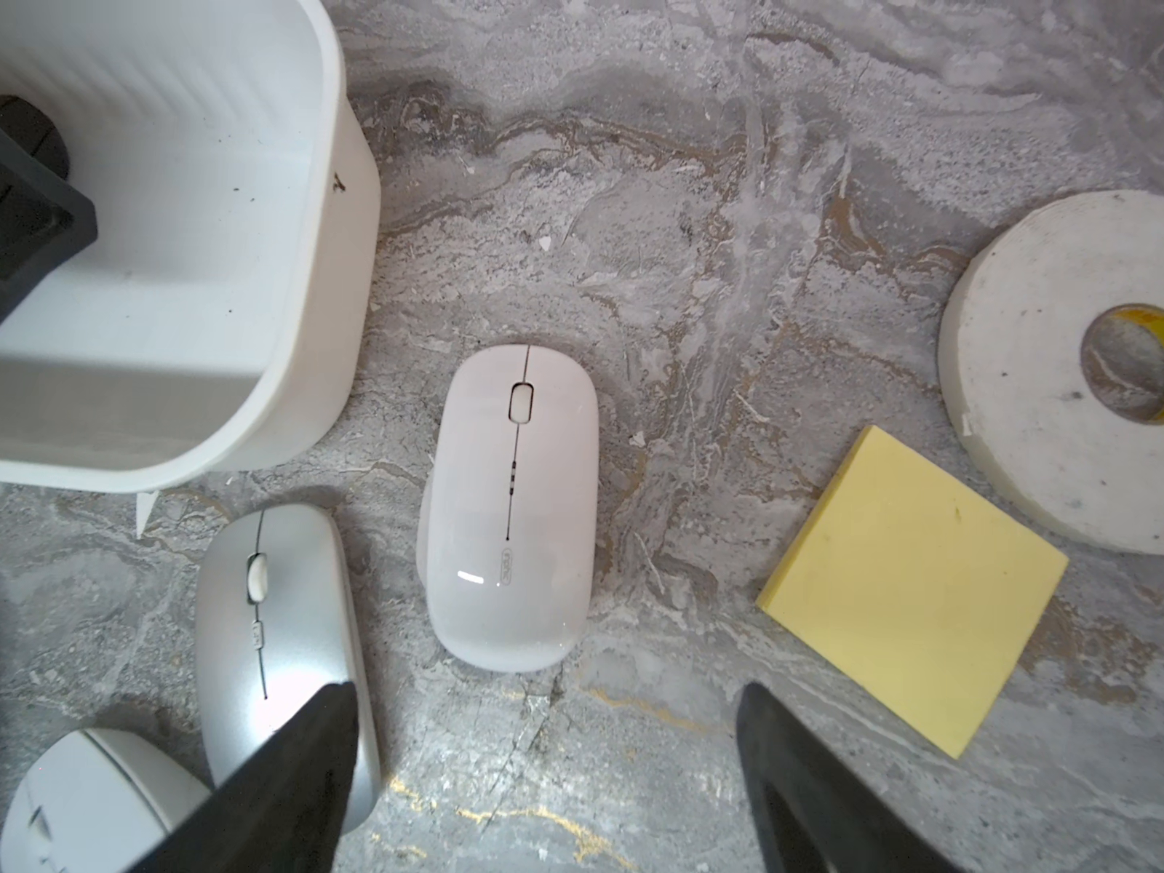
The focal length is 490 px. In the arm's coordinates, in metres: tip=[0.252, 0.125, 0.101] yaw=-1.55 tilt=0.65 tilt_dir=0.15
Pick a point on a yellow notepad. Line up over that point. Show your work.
Yellow notepad: pixel (911, 583)
Where the gripper would land: (570, 632)
Error right in the image ≈ 0.119 m
Error up in the image ≈ 0.016 m
Image right, in the arm's axes = (cos(yaw), sin(yaw)) = (cos(-1.55), sin(-1.55)) = (0.021, -1.000)
Image up, in the arm's axes = (-sin(yaw), cos(yaw)) = (1.000, 0.021)
Move = error right × image right + error up × image up = 0.119 × (0.021, -1.000) + 0.016 × (1.000, 0.021) = (0.018, -0.119) m
Goal = tip + move = (0.252, 0.125) + (0.018, -0.119) = (0.270, 0.006) m
Distance to move = √(0.018² + (-0.119)²) = 0.120 m
Lined up before moving (within 0.02 m)? 0.120 ≥ 0.02, so no
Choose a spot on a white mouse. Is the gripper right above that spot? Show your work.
White mouse: pixel (504, 550)
Where the gripper would land: (570, 632)
Error right in the image ≈ -0.021 m
Error up in the image ≈ 0.025 m
Image right, in the arm's axes = (cos(yaw), sin(yaw)) = (cos(-1.55), sin(-1.55)) = (0.021, -1.000)
Image up, in the arm's axes = (-sin(yaw), cos(yaw)) = (1.000, 0.021)
Move = error right × image right + error up × image up = -0.021 × (0.021, -1.000) + 0.025 × (1.000, 0.021) = (0.025, 0.022) m
Goal = tip + move = (0.252, 0.125) + (0.025, 0.022) = (0.277, 0.147) m
Distance to move = √(0.025² + 0.022²) = 0.033 m
Lined up (within 0.02 m)? 0.033 ≥ 0.02, so no
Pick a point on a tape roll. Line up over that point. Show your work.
Tape roll: pixel (1052, 471)
Where the gripper would land: (570, 632)
Error right in the image ≈ 0.169 m
Error up in the image ≈ 0.052 m
Image right, in the arm's axes = (cos(yaw), sin(yaw)) = (cos(-1.55), sin(-1.55)) = (0.021, -1.000)
Image up, in the arm's axes = (-sin(yaw), cos(yaw)) = (1.000, 0.021)
Move = error right × image right + error up × image up = 0.169 × (0.021, -1.000) + 0.052 × (1.000, 0.021) = (0.056, -0.168) m
Goal = tip + move = (0.252, 0.125) + (0.056, -0.168) = (0.308, -0.043) m
Distance to move = √(0.056² + (-0.168)²) = 0.177 m
Lined up before moving (within 0.02 m)? 0.177 ≥ 0.02, so no
